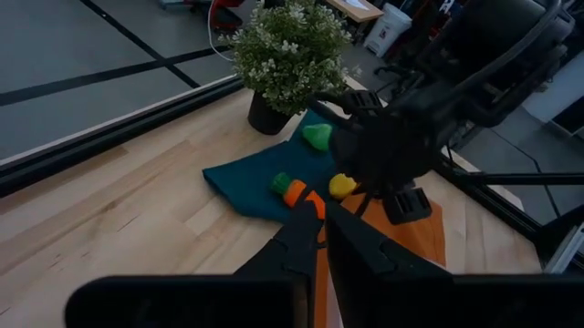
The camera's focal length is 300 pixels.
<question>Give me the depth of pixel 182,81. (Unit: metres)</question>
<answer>approximately 2.059 m</answer>
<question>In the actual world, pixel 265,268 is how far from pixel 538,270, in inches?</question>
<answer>approximately 30.8 in</answer>
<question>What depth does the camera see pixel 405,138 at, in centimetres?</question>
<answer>approximately 24.5 cm</answer>
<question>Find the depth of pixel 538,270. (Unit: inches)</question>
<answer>approximately 24.1 in</answer>
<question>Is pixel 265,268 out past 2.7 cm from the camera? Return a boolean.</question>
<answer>true</answer>
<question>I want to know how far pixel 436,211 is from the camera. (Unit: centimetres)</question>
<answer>approximately 57.9 cm</answer>
